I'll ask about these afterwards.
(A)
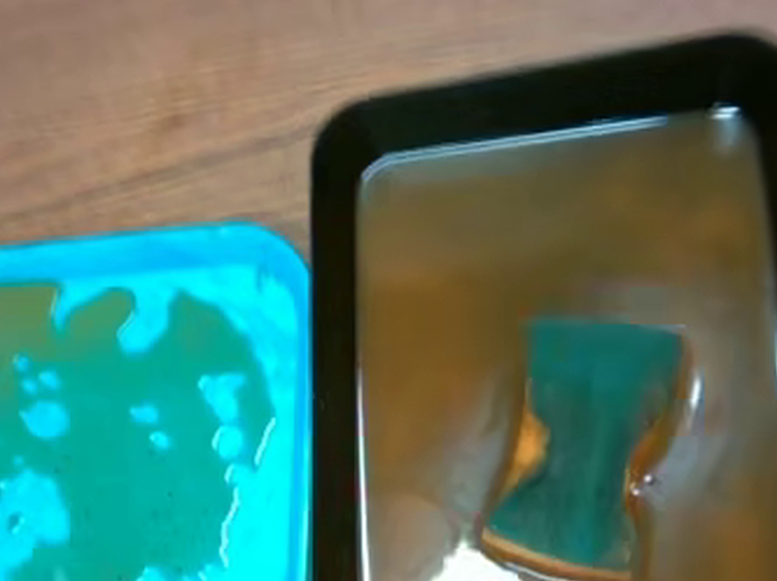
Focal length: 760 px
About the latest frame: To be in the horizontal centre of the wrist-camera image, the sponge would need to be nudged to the left.
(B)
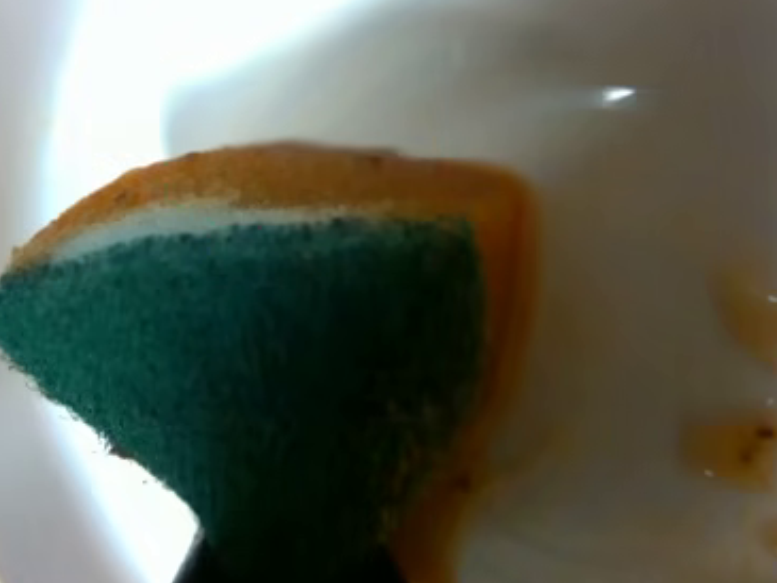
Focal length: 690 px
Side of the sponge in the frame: left.
